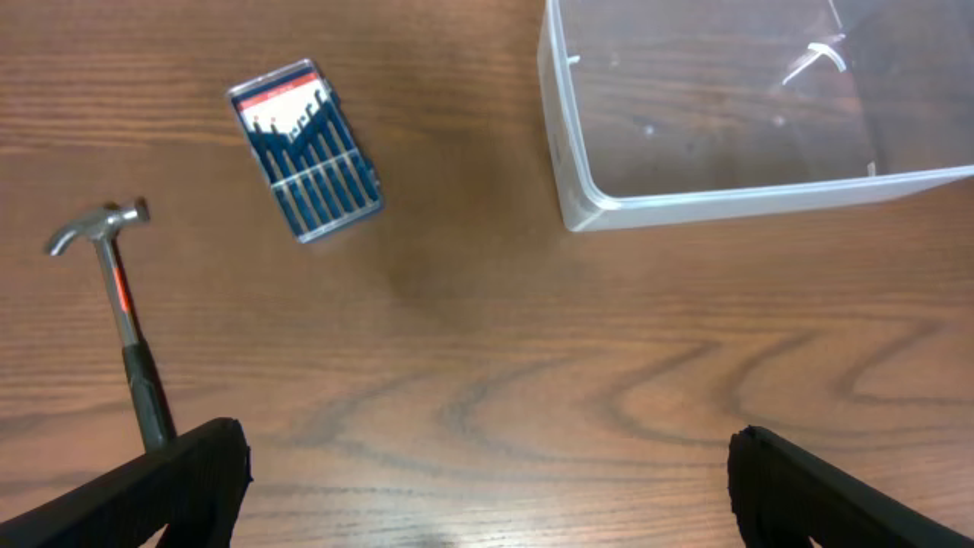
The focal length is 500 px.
**Question:** Ignore everything else; how wide is the blue drill-bit case near <320, 174>? Report lengths in centimetres. Return JSON.
**Answer:** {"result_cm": 7.1}

